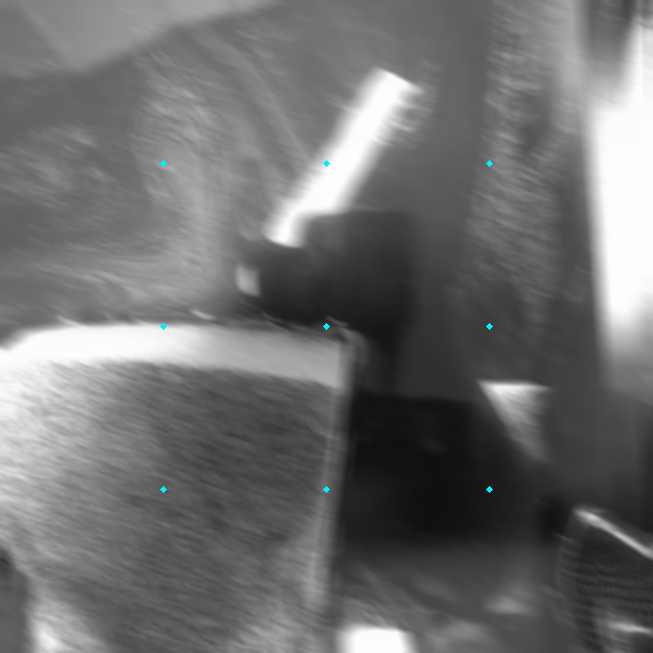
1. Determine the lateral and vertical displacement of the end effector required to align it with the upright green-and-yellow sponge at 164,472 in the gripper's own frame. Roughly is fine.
left by 2 centimetres / up by 2 centimetres
